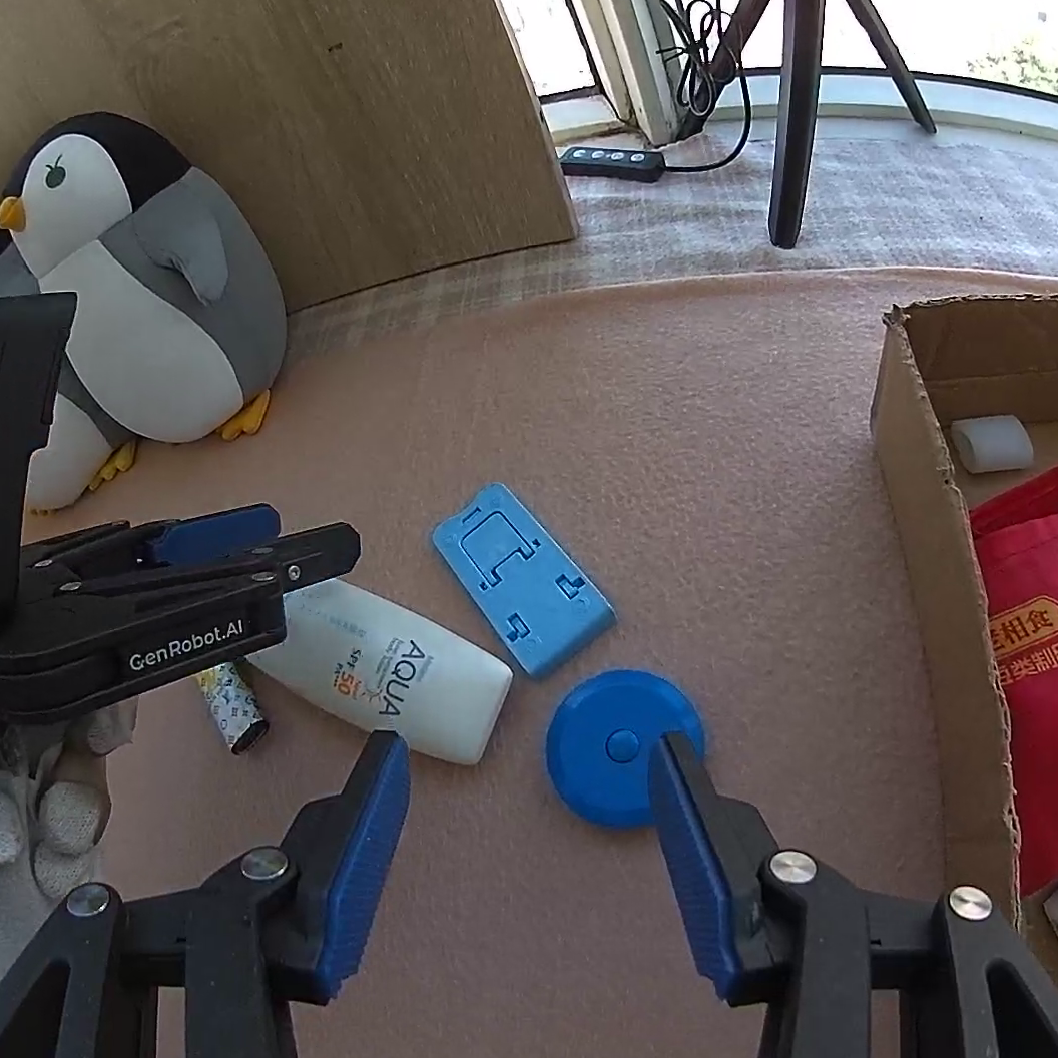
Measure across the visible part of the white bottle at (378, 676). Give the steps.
Real size ~ 4.4 cm
Opposite edges: (356, 724), (410, 611)
Size in pixels = sqrt((410 - 356)**2 + (724 - 611)**2) = 125 px
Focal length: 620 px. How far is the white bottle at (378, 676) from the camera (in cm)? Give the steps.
Depth = focal length * real size / size in pixels = 620 * 4.4 / 125 = 21.8 cm
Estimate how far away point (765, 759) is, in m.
0.178
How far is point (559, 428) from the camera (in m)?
0.251
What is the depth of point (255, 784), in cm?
23.4
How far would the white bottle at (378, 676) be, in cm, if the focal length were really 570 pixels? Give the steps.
Depth = focal length * real size / size in pixels = 570 * 4.4 / 125 = 20.1 cm
